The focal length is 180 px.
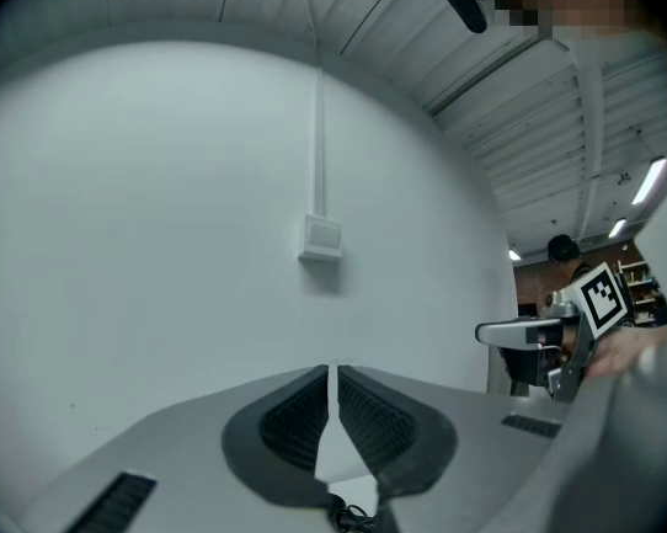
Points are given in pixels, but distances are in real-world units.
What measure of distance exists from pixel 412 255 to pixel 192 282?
0.594 metres

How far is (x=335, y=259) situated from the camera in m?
0.392

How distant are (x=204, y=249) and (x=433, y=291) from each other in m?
0.672

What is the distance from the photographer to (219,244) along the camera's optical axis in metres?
0.313

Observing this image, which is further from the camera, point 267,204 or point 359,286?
point 359,286

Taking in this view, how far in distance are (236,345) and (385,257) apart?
1.391 ft

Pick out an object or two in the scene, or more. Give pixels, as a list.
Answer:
- cord (351, 523)

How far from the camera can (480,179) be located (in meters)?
1.408

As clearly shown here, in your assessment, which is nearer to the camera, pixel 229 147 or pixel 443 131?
pixel 229 147

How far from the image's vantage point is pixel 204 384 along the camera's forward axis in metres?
0.245

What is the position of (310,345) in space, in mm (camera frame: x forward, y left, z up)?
(357, 46, -161)

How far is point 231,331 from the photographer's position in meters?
0.291

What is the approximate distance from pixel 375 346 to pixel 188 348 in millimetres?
405

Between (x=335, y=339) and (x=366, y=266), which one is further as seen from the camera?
(x=366, y=266)

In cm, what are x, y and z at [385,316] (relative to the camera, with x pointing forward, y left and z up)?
(47.1, -13.9, -13.3)

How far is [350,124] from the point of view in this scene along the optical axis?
0.583 meters

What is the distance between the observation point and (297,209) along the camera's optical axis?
40.8cm

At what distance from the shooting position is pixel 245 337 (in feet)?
0.985
